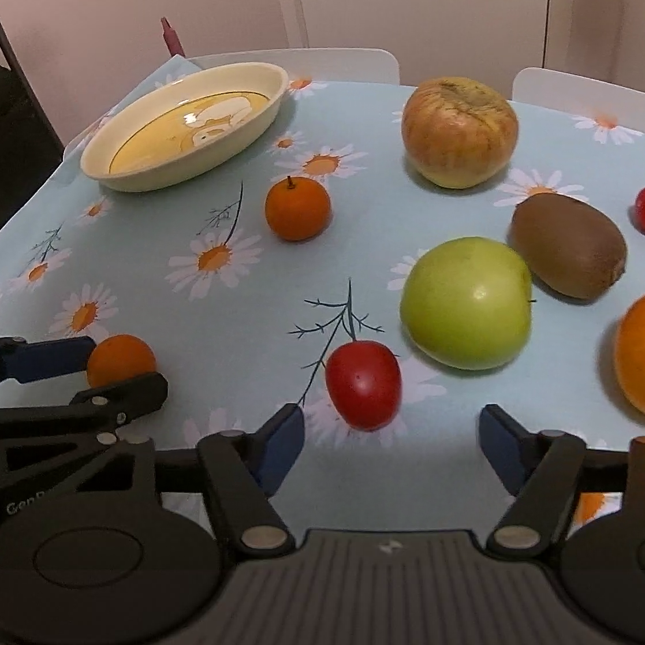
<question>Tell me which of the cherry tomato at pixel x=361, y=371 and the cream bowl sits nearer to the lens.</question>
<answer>The cherry tomato</answer>
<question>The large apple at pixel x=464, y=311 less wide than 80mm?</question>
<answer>Yes</answer>
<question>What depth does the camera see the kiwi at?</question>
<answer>Roughly 185mm</answer>
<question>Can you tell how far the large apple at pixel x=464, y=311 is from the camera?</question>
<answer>Roughly 154mm</answer>
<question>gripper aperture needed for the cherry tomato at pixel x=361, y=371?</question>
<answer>Roughly 29mm</answer>
